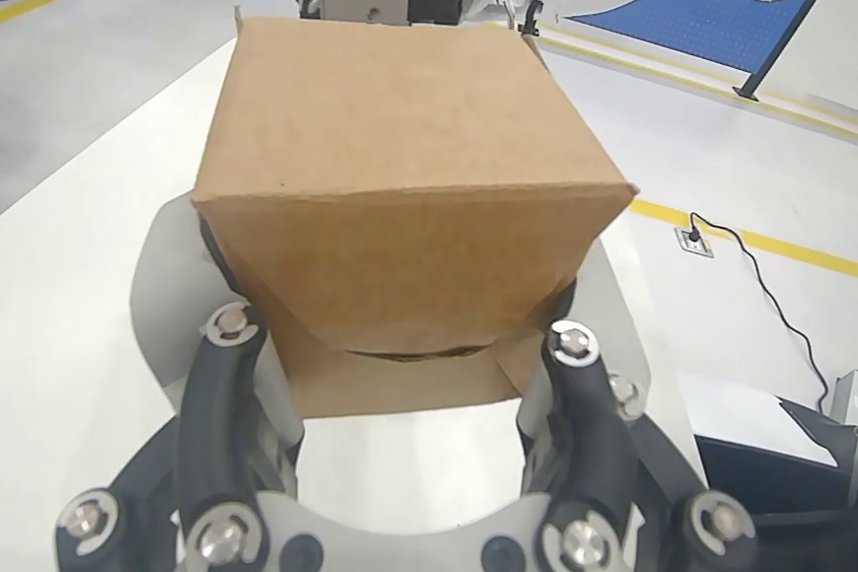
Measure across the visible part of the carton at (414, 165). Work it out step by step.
Real span ~ 10.0 cm
Edges: (403, 412), (421, 25)
Span in the image = sqrt((421 - 403)**2 + (412 - 25)**2) = 387 px
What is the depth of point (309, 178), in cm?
7.8
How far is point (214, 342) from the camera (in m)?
0.083
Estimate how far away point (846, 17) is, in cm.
261.9
